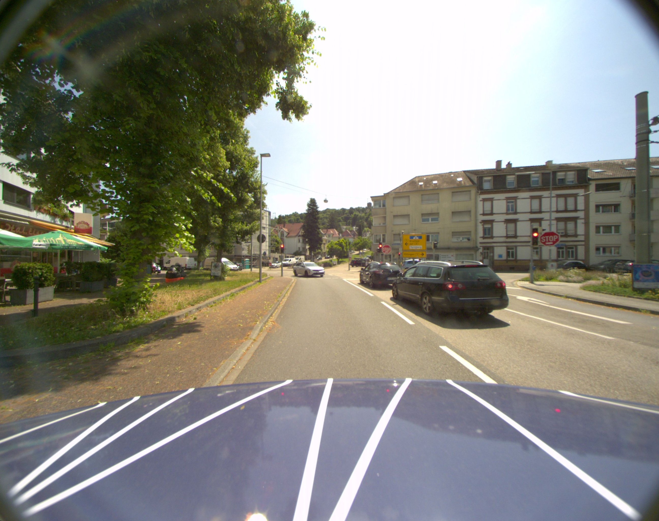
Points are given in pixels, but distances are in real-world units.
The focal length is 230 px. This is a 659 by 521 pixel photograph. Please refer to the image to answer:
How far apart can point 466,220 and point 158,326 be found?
37.5 metres

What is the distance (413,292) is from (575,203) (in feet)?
129

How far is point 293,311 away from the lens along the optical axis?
7.86 metres

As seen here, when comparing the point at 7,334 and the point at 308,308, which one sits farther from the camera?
the point at 308,308

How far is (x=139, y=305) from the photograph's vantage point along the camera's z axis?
17.7ft

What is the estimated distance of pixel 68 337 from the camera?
161 inches

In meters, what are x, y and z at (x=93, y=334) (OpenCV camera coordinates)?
(-4.61, 1.38, 4.50)

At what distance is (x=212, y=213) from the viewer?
1309 cm

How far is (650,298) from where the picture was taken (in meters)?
7.74

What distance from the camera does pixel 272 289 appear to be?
42.5ft

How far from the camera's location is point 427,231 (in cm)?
3522

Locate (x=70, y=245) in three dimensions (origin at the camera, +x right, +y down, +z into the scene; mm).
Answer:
(-11902, -805, 10592)

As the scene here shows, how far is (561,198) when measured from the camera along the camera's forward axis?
31362 mm

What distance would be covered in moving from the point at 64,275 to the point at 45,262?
8048 millimetres

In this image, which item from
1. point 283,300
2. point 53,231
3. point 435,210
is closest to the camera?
point 283,300

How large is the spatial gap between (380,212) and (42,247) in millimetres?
35828

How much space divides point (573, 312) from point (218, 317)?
1064 centimetres

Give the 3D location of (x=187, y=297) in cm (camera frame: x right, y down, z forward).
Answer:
(-529, 126, 853)

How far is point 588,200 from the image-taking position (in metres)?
30.6

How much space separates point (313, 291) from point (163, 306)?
23.2ft

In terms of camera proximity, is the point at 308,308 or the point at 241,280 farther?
the point at 241,280

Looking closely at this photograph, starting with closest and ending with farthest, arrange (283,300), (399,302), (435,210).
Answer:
(399,302) → (283,300) → (435,210)

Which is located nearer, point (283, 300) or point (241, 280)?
point (283, 300)
